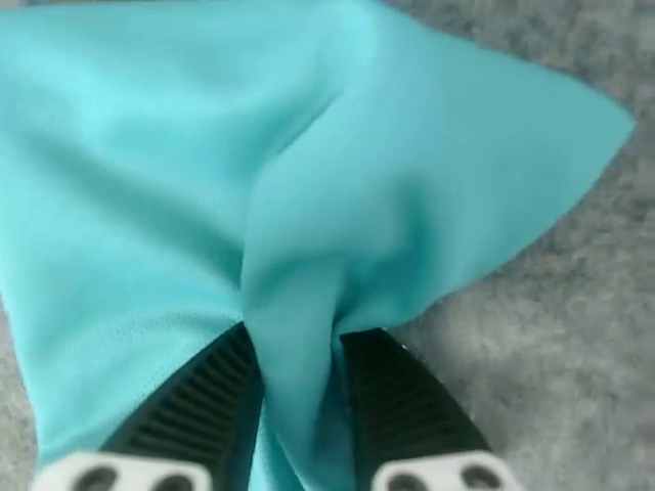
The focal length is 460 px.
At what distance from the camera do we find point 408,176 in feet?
0.355

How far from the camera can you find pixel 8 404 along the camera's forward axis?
148mm

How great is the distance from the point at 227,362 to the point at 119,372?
4.8 cm

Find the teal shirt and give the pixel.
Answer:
(308, 154)

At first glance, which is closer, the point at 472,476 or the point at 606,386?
the point at 472,476

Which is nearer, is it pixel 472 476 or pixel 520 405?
pixel 472 476

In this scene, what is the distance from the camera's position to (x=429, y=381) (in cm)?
10.0

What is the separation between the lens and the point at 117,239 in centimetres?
12.3

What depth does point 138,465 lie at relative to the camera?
2.88 inches

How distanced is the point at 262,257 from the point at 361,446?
52 millimetres

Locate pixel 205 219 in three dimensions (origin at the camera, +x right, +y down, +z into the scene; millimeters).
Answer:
(-34, -7, 120)

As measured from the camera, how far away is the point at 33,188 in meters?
0.119

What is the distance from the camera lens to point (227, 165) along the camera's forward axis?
0.115m

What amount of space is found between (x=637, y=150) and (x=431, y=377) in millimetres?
70

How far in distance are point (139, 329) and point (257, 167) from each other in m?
0.058

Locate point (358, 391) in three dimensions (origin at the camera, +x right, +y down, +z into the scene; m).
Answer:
(0.004, 0.031, 0.097)

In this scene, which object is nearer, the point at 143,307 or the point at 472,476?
the point at 472,476

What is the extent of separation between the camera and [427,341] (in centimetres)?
12.4
